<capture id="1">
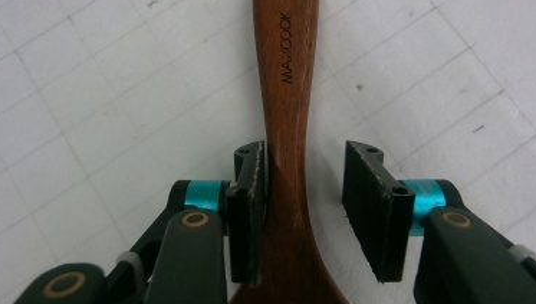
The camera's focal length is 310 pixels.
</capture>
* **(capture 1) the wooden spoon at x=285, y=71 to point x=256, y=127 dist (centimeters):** 3
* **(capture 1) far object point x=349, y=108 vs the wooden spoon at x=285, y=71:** point x=349, y=108
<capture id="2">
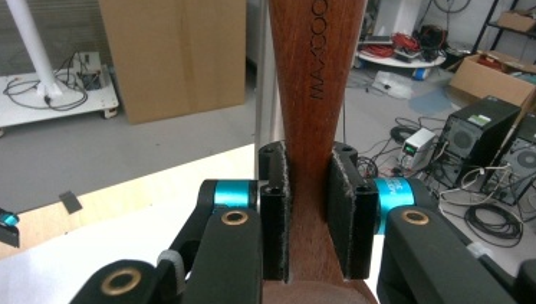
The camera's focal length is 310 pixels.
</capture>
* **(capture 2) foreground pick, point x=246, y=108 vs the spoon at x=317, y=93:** spoon at x=317, y=93
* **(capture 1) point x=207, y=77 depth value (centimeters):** 12
